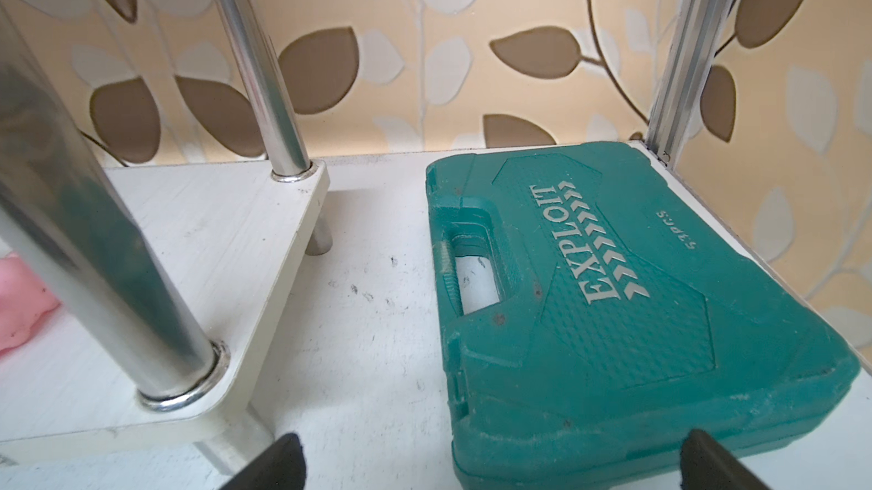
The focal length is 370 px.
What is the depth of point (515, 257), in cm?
21.4
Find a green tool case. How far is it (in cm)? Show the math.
Pixel: (640, 337)
Endpoints: (441, 338), (795, 300)
Size in pixels = sqrt((795 - 441)^2 + (338 - 300)^2) = 356 px
Actual size: about 18.0 cm
Distance = focal length * actual size / size in pixels = 370 * 18.0 / 356 = 18.7 cm
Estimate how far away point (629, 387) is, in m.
0.157
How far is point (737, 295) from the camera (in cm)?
19.3
